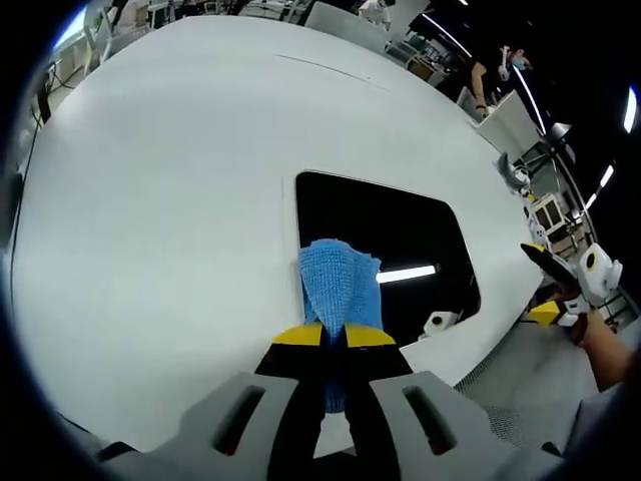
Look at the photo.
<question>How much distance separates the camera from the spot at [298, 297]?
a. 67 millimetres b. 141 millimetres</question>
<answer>b.</answer>
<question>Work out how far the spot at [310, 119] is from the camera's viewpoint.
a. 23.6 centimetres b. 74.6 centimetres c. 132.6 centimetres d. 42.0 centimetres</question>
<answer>a.</answer>
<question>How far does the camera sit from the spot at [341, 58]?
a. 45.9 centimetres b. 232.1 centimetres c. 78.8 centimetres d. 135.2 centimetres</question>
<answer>a.</answer>
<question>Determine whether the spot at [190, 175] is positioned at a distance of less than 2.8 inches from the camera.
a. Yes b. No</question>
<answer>b.</answer>
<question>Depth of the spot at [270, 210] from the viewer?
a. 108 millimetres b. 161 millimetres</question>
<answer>b.</answer>
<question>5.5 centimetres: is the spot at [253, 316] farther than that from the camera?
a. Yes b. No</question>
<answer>a.</answer>
